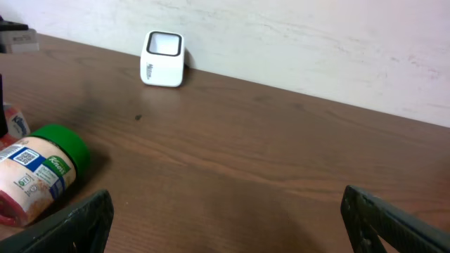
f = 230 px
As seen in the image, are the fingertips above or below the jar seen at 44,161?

Below.

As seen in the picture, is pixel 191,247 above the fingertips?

No.

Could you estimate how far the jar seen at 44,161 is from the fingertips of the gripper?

Approximately 202 mm.

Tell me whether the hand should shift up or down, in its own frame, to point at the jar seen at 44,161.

Down.

